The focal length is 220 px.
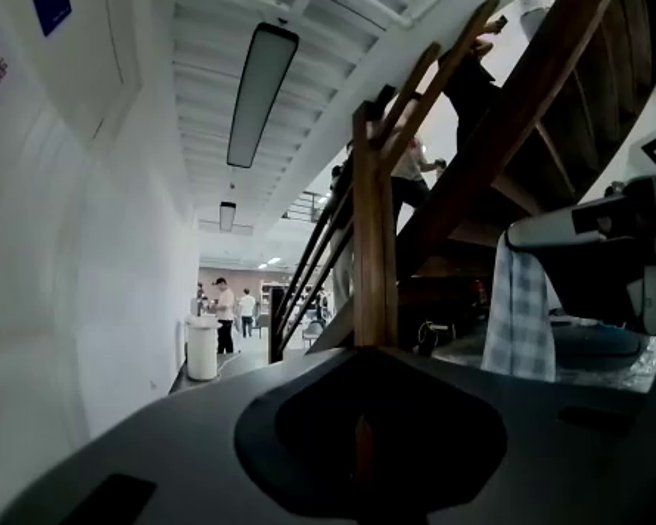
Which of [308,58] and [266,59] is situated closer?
[266,59]

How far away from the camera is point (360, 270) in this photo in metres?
1.037

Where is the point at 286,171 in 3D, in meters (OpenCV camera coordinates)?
(-0.473, -0.995, 2.344)

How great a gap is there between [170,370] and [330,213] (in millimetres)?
2498

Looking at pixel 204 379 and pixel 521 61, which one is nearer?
pixel 521 61

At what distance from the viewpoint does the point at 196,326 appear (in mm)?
2747

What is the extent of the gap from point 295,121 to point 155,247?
154.4cm

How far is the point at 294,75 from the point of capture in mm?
1152

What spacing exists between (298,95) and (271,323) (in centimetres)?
238.2

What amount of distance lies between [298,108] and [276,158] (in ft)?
2.458

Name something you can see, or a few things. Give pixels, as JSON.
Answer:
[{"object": "straight vertical drape", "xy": [522, 319]}]

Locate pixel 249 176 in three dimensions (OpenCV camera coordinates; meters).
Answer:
(-0.939, -0.998, 2.471)

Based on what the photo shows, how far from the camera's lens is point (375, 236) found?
3.290 feet

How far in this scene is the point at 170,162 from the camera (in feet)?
5.322

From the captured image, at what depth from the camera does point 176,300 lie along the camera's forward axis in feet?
8.586

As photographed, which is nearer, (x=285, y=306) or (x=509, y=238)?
(x=509, y=238)

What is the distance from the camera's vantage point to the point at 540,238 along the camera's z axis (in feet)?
0.411

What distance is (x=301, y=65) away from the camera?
1.072m
